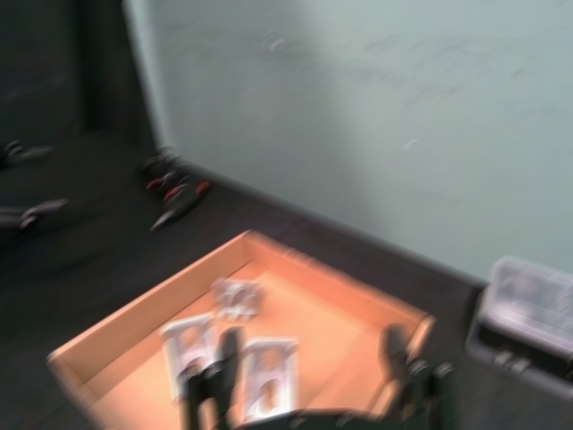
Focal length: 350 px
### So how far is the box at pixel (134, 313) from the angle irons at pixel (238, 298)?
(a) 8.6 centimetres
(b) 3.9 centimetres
a

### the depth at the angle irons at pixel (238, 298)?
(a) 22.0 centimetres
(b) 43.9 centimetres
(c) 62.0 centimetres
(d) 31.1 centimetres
d

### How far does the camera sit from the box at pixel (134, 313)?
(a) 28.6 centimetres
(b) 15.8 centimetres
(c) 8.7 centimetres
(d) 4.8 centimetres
a

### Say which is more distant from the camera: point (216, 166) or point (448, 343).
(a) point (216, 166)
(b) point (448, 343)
a

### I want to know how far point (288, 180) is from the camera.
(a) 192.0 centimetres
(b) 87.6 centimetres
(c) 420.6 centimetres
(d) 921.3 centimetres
b

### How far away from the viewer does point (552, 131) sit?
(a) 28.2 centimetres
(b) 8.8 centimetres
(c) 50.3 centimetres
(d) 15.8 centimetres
c

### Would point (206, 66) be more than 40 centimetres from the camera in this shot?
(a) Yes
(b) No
a

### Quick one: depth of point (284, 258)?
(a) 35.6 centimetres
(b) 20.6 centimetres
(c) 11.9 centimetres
a

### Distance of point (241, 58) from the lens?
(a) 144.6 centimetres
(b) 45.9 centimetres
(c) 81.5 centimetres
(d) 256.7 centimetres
c

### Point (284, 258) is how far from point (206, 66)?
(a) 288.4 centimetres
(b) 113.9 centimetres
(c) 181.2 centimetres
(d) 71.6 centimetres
d

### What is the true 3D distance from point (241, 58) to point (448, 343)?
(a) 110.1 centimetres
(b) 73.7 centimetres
b

